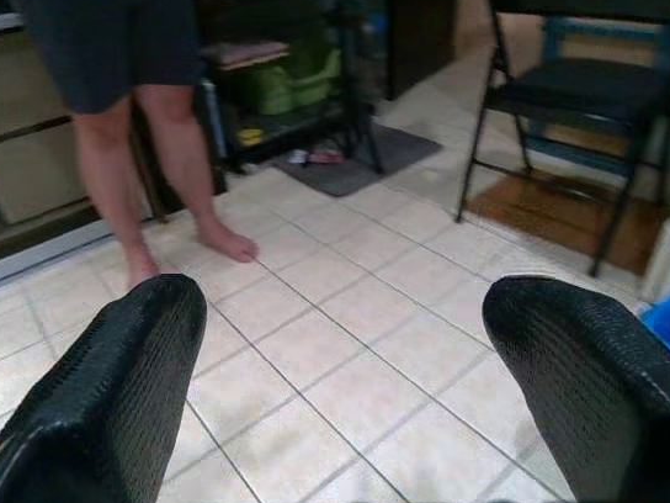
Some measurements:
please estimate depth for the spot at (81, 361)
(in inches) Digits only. 2.5
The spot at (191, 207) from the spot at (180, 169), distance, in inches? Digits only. 4.5
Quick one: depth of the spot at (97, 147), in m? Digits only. 1.113
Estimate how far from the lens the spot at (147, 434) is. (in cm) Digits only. 6.9
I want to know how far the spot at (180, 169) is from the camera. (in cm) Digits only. 126.8
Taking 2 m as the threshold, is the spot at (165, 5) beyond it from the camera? No
